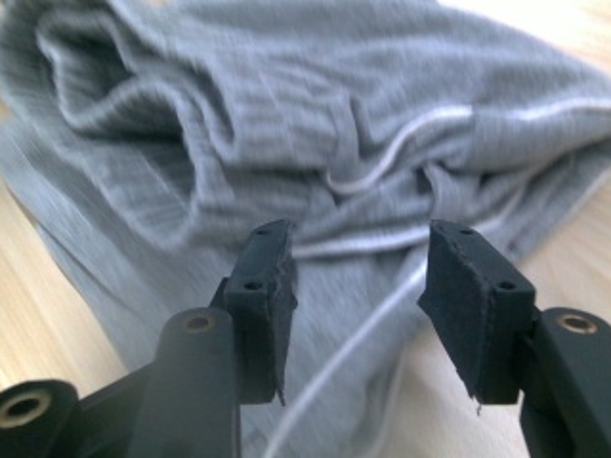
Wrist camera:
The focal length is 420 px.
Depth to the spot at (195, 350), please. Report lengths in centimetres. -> About 6.3 centimetres.
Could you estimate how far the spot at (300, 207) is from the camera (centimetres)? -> 12.6 centimetres from the camera.
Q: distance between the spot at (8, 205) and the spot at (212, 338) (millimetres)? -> About 179 millimetres apart.
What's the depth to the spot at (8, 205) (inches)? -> That's 7.6 inches.
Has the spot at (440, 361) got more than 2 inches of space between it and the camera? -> yes
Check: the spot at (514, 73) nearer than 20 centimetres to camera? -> yes
